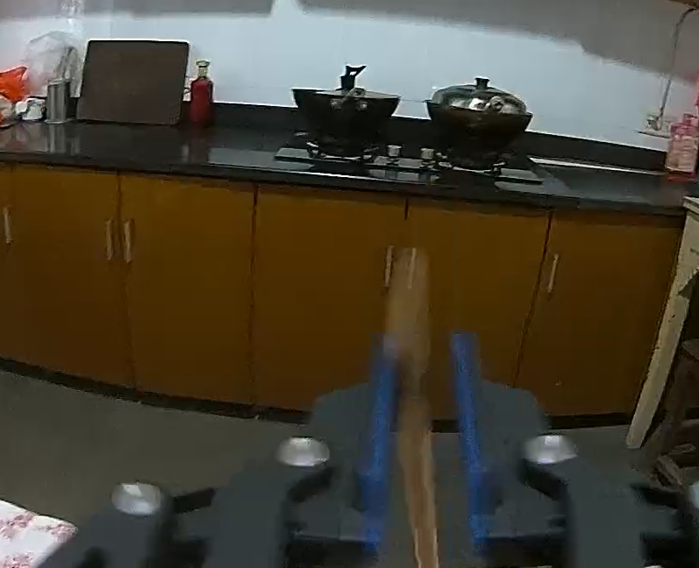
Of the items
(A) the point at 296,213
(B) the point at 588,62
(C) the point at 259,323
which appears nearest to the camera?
(A) the point at 296,213

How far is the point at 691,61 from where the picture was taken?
1636 mm

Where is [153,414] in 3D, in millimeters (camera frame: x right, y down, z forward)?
(-604, 405, 1542)

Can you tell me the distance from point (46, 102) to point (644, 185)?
213.1cm

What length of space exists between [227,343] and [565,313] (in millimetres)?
945

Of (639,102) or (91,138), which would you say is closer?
(91,138)

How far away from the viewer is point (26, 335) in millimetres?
1520

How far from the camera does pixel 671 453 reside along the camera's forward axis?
131.6cm

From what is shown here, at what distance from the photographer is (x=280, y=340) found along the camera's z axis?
58.07 inches

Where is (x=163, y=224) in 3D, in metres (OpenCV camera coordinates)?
(-0.492, -0.144, 1.356)

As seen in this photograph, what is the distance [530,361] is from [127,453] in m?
1.17

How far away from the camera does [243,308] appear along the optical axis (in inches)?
56.72

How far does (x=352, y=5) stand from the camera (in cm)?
164.5

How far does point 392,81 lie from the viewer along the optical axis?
1.73 meters

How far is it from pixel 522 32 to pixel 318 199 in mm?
991

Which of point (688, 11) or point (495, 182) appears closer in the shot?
point (495, 182)

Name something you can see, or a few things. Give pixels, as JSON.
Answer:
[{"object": "chopstick", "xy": [413, 347]}]

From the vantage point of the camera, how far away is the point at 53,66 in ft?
5.51
